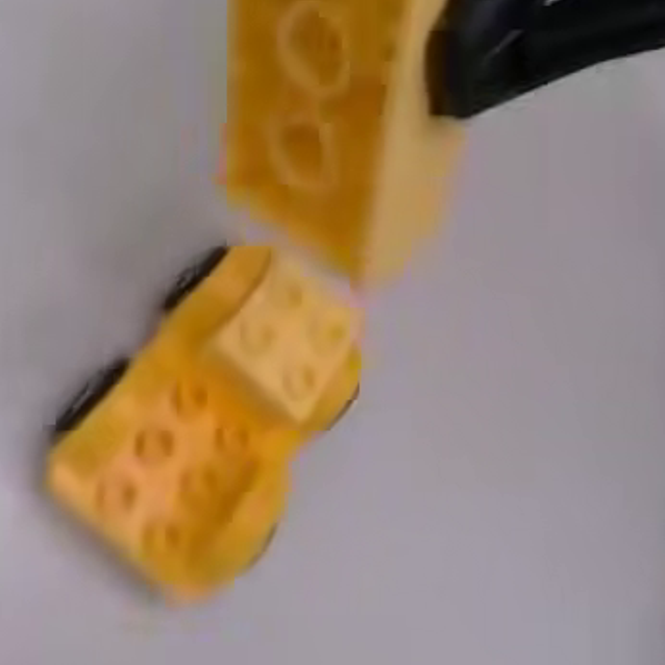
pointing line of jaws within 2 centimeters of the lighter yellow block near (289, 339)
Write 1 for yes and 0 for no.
0
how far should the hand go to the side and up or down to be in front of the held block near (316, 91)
Right 0.1 centimeters; up 4.4 centimeters.
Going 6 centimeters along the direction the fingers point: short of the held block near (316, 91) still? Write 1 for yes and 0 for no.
0
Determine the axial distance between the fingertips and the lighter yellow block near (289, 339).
10.3 centimeters.
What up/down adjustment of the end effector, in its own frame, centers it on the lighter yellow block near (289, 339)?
Down 4.8 centimeters.
